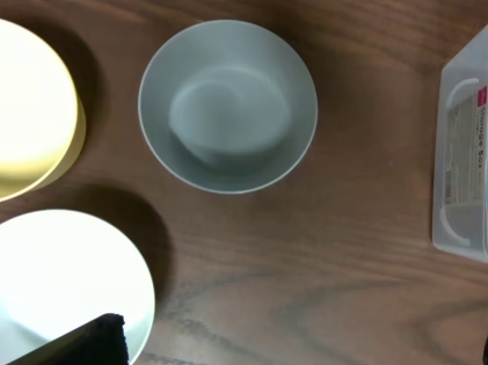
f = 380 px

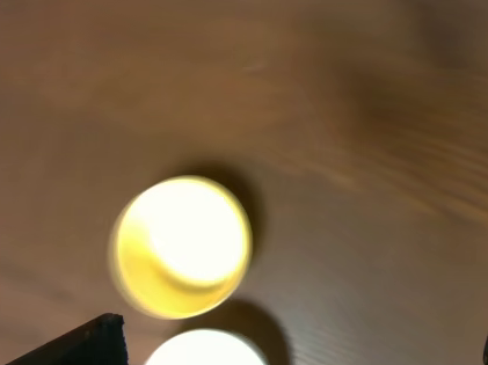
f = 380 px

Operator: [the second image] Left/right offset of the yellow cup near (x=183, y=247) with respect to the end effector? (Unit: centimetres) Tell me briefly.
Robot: I'd say 11.5 cm to the left.
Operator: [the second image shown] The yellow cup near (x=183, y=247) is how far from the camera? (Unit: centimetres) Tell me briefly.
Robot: Approximately 37.3 cm.
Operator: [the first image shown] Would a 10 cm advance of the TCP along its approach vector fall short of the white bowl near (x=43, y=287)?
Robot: Yes.
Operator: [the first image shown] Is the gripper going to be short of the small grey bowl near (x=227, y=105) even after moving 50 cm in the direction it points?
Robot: No.
